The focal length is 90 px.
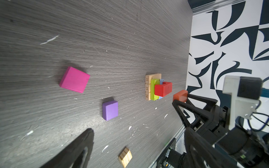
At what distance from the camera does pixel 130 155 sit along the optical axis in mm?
253

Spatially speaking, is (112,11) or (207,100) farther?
(207,100)

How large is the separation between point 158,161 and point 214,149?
1.441 feet

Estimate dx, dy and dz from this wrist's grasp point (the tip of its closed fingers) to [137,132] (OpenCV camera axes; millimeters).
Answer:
(-2, 98, 192)

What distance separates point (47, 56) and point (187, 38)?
645mm

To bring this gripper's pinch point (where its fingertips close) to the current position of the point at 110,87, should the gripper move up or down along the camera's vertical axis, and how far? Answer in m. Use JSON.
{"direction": "up", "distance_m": 0.037}

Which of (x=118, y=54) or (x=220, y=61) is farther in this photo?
(x=220, y=61)

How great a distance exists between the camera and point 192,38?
65.4cm

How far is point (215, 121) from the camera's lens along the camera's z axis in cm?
16.7

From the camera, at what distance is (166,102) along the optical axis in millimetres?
431

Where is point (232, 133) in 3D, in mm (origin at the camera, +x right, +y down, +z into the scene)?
(174, 92, 173)

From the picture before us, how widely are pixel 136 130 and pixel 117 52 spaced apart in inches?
8.51

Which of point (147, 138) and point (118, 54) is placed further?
point (147, 138)

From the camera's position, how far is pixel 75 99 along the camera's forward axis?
155mm

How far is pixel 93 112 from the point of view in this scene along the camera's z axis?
0.180m

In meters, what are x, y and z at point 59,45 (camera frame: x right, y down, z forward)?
(-0.112, -0.046, 0.133)

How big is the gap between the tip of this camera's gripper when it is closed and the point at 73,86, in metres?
0.112

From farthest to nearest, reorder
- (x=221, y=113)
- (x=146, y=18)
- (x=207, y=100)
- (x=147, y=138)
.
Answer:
(x=147, y=138) > (x=146, y=18) > (x=207, y=100) > (x=221, y=113)

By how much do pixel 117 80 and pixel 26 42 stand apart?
0.463 ft

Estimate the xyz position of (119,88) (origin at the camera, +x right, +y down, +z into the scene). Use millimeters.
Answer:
(-44, 17, 219)

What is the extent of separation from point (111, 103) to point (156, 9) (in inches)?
11.76

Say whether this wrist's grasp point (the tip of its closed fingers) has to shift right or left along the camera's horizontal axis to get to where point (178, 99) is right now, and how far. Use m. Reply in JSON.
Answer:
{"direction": "right", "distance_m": 0.099}

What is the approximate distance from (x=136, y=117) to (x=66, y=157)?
223 mm

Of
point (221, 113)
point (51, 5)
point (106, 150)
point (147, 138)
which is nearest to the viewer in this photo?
point (51, 5)

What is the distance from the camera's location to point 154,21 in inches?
11.76

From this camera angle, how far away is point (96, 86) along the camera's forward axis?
179 mm

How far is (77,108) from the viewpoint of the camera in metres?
0.158
